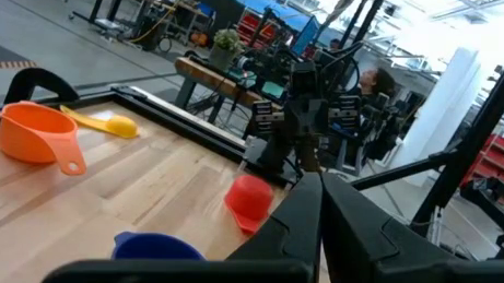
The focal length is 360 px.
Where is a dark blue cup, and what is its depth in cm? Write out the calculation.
Position in the image: (149, 245)
Edges: (116, 245), (192, 246)
Size in the image = √((192 − 116)² + (246 − 245)²) = 76 px
Real size ≈ 6.7 cm
Distance from the camera = focal length × real size / size in the image = 360 × 6.7 / 76 = 31.7 cm
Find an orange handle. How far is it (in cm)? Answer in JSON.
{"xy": [63, 145], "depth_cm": 41.2}
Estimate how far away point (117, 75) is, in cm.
384.4
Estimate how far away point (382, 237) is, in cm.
6.6
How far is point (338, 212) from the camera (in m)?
0.08
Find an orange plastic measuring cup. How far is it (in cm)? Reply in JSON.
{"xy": [37, 132], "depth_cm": 40.4}
